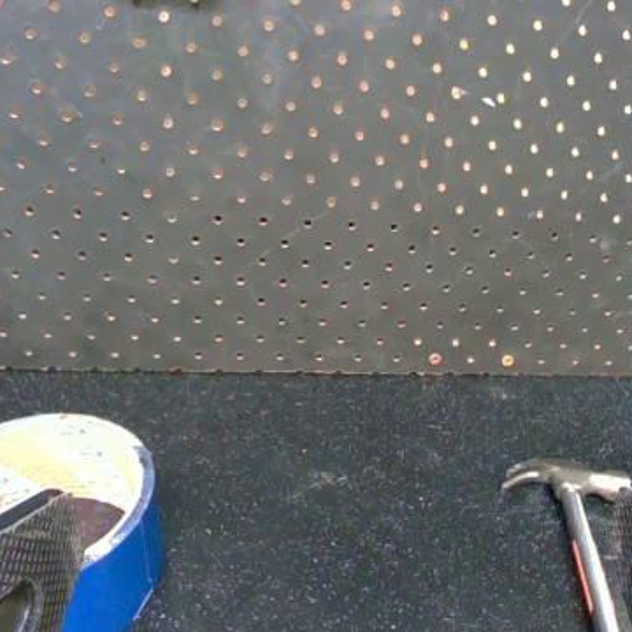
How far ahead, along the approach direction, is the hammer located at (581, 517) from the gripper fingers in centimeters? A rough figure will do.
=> 13 cm
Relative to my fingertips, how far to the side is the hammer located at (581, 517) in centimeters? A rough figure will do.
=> right 11 cm
